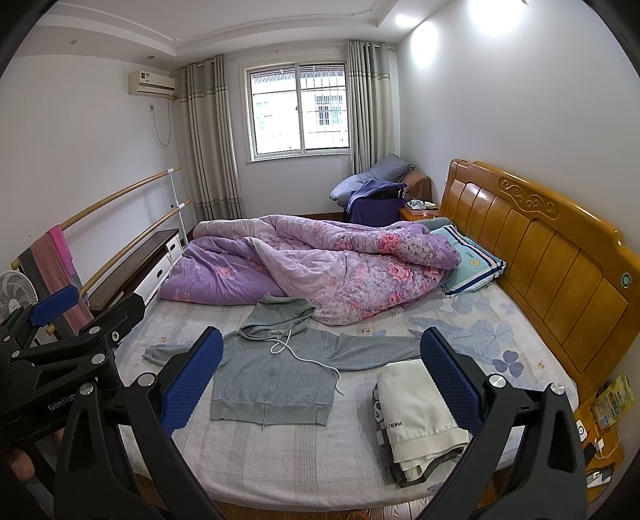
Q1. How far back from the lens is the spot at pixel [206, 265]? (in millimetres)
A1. 1373 millimetres

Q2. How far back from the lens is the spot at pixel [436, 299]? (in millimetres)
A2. 1158 millimetres

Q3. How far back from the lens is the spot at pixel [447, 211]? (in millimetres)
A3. 1759 millimetres

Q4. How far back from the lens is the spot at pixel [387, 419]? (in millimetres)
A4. 563 millimetres

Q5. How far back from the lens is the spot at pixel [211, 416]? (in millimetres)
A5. 667 millimetres

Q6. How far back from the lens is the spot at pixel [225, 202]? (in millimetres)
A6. 3281 millimetres

